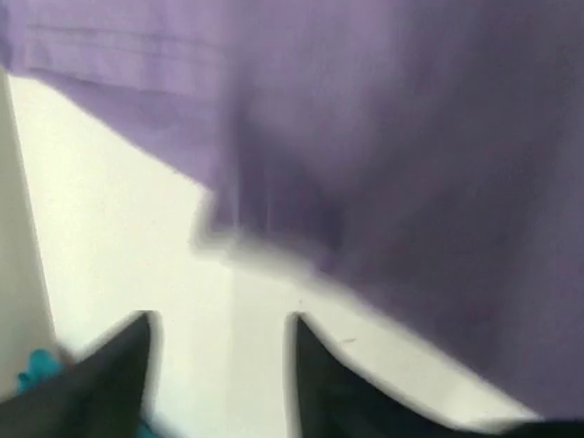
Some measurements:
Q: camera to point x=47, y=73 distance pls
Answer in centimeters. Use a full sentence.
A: In this image, the depth of point x=47, y=73 is roughly 28.3 centimeters.
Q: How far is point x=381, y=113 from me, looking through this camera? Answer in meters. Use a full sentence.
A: The camera sees point x=381, y=113 at a depth of 0.163 meters.
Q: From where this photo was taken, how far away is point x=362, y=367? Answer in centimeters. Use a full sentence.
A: From the viewpoint of this photo, point x=362, y=367 is 20.2 centimeters away.
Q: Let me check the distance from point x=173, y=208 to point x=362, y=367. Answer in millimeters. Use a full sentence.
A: The distance from point x=173, y=208 to point x=362, y=367 is 114 millimeters.
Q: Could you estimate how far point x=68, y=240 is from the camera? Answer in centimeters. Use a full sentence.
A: The camera is separated from point x=68, y=240 by 35.8 centimeters.
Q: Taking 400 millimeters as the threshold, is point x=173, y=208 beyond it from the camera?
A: no
